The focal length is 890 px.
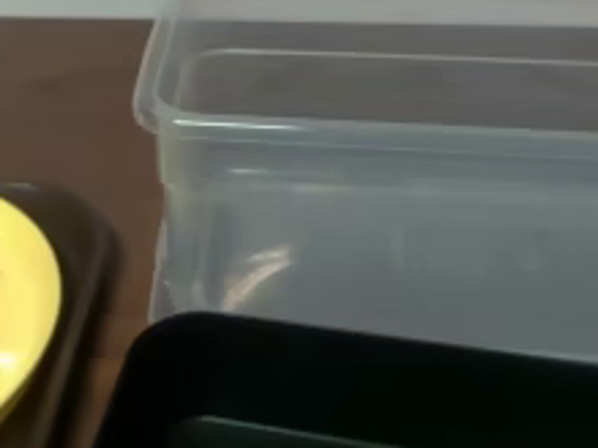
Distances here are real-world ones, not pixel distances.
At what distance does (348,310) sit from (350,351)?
0.141ft

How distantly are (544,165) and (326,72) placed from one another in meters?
0.130

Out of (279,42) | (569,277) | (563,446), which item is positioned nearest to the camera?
(563,446)

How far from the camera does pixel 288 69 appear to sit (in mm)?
398

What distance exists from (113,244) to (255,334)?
0.121m

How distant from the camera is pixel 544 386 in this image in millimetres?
298

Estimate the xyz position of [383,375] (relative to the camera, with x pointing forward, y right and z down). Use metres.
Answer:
(0.302, 0.026, 0.049)

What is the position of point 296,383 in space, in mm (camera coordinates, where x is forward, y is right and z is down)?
(307, -2, 53)

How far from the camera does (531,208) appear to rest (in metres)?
0.312

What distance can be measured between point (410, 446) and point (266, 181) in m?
0.101

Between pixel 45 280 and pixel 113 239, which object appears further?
pixel 113 239

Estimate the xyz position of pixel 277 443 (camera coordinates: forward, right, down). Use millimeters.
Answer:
(309, -9, 74)

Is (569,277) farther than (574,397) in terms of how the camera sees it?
Yes

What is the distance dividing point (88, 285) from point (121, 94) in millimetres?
184

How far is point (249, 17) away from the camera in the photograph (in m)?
0.383

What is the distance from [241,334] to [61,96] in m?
0.263

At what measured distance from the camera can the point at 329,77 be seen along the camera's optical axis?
1.318 ft

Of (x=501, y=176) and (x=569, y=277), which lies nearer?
(x=501, y=176)

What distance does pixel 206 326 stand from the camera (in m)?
0.300

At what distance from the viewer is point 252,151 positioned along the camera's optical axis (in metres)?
0.292

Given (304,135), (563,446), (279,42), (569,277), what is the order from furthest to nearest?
1. (279,42)
2. (569,277)
3. (563,446)
4. (304,135)

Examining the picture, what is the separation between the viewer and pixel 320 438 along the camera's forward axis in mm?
313

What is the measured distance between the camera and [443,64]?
0.403 metres
